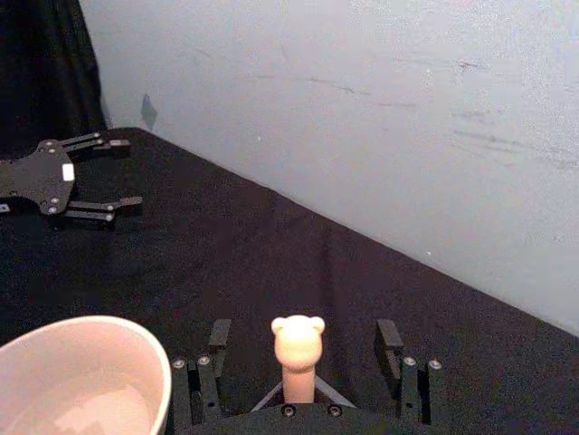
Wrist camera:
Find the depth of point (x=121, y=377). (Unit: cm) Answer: approx. 26.6 centimeters
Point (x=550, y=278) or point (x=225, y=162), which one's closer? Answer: point (x=550, y=278)
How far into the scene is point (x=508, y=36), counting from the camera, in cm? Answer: approx. 28.9 centimeters
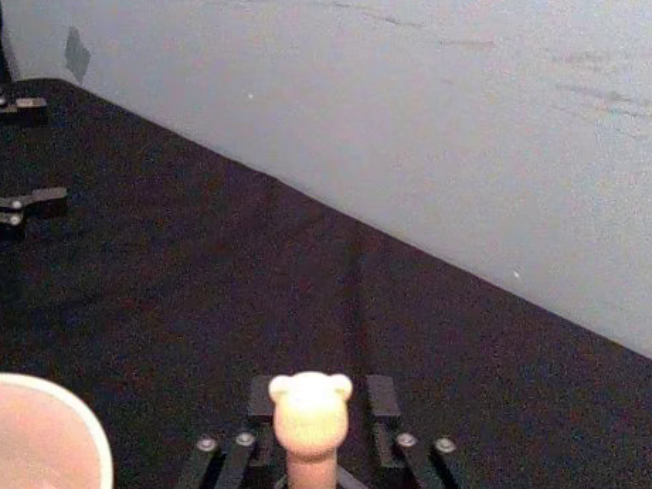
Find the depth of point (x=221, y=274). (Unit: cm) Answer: approx. 43.3 centimeters
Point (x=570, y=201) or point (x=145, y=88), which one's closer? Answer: point (x=570, y=201)
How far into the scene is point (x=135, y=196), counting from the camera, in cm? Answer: approx. 52.1 centimeters
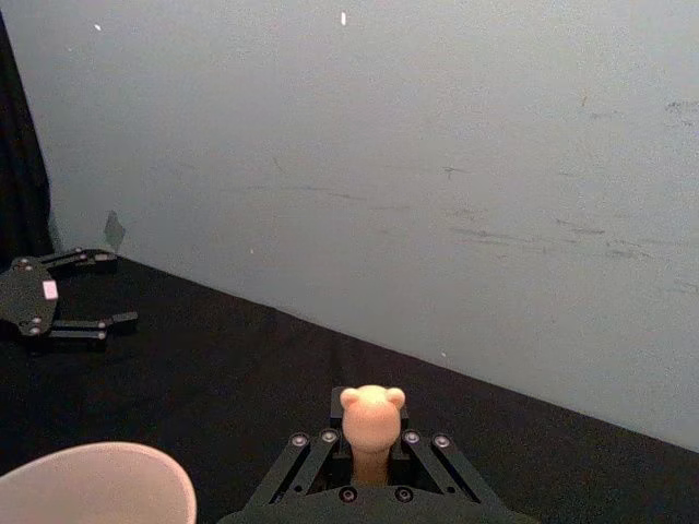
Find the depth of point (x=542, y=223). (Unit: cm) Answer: approx. 39.7 centimeters
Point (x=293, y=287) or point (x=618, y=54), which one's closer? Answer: point (x=618, y=54)
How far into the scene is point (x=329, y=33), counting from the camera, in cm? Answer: approx. 45.0 centimeters
